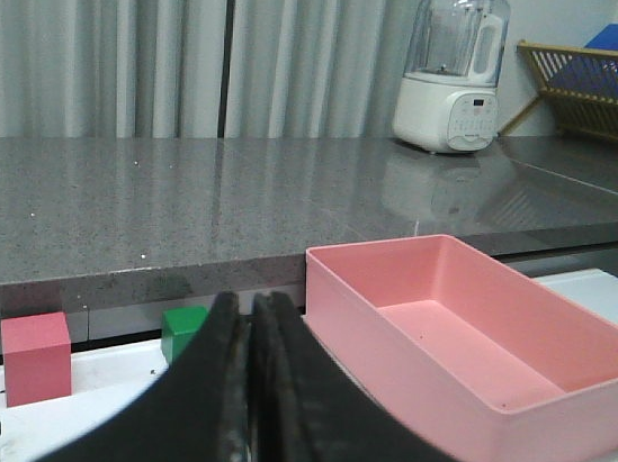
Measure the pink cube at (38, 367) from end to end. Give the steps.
True size: about 8.2 cm
Endpoints: (34, 316), (41, 400)
Size in the image = sqrt((41 - 34)^2 + (400 - 316)^2) = 84 px
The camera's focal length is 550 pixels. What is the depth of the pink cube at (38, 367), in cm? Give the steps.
Depth = focal length * true size / size in the image = 550 * 8.2 / 84 = 53.7 cm
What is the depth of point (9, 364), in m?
0.513
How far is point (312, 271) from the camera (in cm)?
67.4
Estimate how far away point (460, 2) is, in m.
1.311
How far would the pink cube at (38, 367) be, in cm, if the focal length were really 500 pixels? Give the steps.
Depth = focal length * true size / size in the image = 500 * 8.2 / 84 = 48.8 cm
